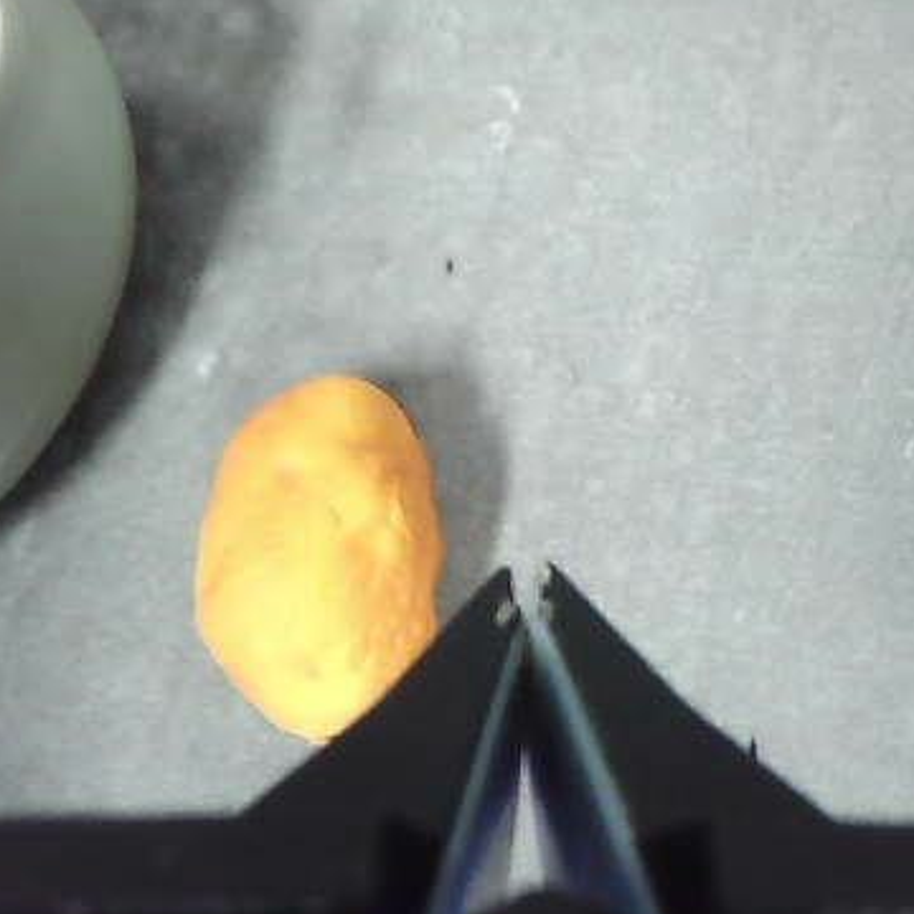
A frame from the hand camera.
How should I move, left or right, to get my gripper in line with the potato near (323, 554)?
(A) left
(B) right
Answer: (A) left
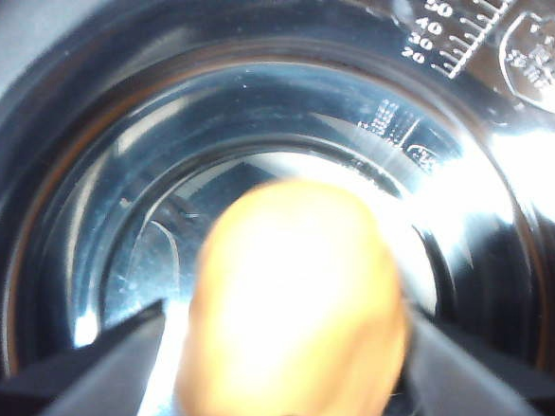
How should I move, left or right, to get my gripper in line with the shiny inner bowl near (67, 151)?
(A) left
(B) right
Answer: (A) left
